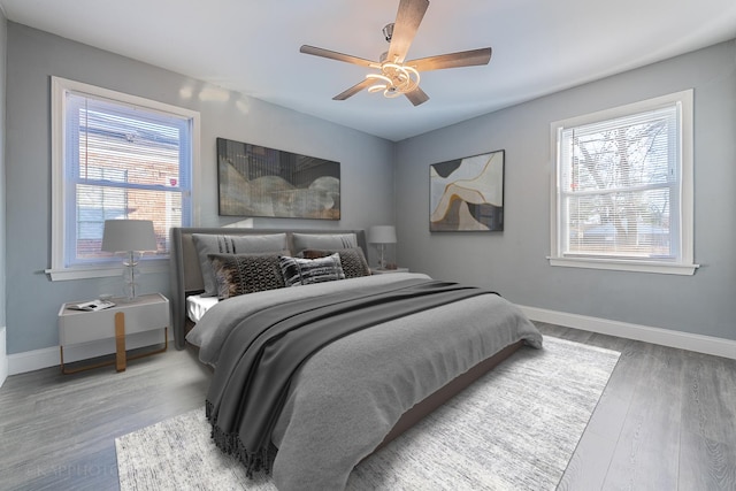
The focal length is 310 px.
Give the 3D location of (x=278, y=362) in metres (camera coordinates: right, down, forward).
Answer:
(-0.41, 0.54, 1.43)

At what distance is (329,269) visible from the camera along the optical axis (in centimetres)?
296

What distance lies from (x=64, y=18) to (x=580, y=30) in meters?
3.88

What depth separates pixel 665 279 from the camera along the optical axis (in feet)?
9.64

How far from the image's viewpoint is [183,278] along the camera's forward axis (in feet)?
9.48

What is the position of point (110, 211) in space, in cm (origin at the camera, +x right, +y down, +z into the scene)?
(-228, -31, 278)

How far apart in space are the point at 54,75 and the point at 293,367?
3.09 meters

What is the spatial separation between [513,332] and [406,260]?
2762 millimetres

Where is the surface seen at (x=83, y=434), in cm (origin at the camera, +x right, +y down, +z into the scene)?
(-150, 100, 165)

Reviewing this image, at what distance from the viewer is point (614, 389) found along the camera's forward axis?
213 cm

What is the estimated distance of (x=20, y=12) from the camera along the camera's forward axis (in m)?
2.23

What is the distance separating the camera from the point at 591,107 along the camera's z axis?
3305 mm

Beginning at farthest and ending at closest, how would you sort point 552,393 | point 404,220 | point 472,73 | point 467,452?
point 404,220 → point 472,73 → point 552,393 → point 467,452

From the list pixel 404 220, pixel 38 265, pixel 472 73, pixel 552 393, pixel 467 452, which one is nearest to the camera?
pixel 467 452

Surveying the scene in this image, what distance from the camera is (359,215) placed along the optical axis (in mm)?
4762

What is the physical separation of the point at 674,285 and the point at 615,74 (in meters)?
2.14

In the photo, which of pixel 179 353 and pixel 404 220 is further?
pixel 404 220

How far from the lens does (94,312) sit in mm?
2295

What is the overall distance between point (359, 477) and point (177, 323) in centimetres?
229

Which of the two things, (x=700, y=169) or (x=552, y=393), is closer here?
(x=552, y=393)

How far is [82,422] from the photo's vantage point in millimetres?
1752

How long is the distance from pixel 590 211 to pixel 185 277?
4.21 m
